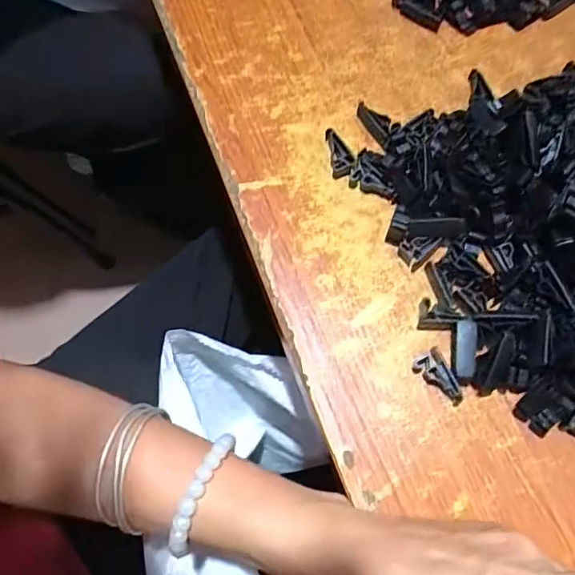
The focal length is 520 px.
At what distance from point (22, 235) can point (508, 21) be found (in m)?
0.70

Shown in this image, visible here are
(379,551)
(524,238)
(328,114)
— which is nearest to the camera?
(379,551)

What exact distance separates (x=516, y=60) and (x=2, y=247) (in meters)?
0.73

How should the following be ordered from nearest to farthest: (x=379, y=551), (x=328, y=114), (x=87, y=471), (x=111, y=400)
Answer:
(x=379, y=551) → (x=87, y=471) → (x=111, y=400) → (x=328, y=114)

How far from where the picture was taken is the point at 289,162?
1.051 ft

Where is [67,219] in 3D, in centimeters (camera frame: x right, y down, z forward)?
(-33.0, -10.2, 77.6)

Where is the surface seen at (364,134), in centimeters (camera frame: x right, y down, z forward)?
(4.9, -9.6, 32.6)

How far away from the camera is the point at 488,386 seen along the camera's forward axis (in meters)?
0.27

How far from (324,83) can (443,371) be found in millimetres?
198

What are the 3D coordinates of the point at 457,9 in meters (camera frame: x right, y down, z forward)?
(0.116, -0.190, 0.353)

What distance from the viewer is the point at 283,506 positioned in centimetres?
22.6

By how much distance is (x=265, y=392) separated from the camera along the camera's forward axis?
36.6cm

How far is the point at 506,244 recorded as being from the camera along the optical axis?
0.29 metres

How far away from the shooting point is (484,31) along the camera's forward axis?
35.6 centimetres

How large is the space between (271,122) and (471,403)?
0.21 m

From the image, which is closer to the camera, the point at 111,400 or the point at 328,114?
the point at 111,400

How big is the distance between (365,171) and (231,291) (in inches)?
8.54

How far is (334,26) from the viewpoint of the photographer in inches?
14.10

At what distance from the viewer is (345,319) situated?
288mm

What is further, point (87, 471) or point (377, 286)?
point (377, 286)

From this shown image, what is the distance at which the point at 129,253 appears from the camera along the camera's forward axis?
868 mm

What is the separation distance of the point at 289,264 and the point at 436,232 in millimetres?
85

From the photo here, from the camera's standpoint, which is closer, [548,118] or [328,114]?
[548,118]
